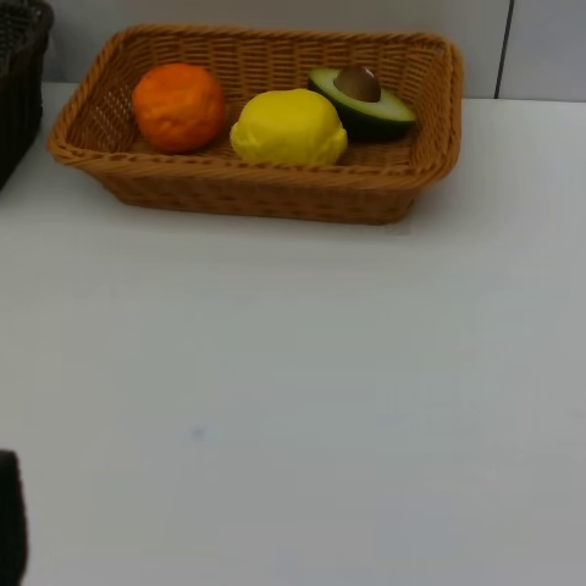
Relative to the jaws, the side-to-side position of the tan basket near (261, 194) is 1.1 inches left.
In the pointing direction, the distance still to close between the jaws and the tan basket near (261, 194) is 16.6 inches.
